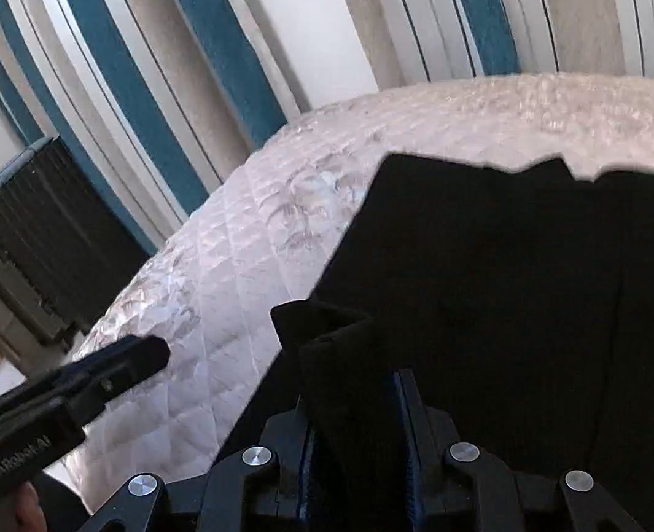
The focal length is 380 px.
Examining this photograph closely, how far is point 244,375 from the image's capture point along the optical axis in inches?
7.02

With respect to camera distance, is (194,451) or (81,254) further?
(81,254)

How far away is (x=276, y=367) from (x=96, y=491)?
136 millimetres

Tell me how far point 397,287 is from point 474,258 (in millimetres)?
35

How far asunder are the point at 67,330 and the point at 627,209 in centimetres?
158.6

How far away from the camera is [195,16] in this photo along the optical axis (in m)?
0.506

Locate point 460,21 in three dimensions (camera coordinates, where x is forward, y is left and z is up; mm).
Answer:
(464, -194, 379)

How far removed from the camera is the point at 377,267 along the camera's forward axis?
6.45 inches

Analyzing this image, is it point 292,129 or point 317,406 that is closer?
point 317,406

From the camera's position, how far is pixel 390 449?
0.085 meters

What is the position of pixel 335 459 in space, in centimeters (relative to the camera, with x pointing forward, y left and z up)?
(8.3, -0.1, -4.6)

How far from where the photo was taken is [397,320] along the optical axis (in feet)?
0.469

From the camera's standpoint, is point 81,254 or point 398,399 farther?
point 81,254

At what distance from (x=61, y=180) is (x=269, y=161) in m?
0.979

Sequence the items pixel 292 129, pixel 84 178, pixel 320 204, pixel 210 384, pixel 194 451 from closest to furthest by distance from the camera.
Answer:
pixel 194 451 → pixel 210 384 → pixel 320 204 → pixel 292 129 → pixel 84 178

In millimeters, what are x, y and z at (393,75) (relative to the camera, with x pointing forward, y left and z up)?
(521, -96, 292)

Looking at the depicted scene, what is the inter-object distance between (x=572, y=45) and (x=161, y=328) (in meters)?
0.546

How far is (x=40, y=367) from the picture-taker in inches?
44.49

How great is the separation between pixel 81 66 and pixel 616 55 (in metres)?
1.084

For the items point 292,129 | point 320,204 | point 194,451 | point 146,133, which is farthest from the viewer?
point 146,133

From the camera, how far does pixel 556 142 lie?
219 millimetres

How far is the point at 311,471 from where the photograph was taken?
74mm

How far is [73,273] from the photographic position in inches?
41.95
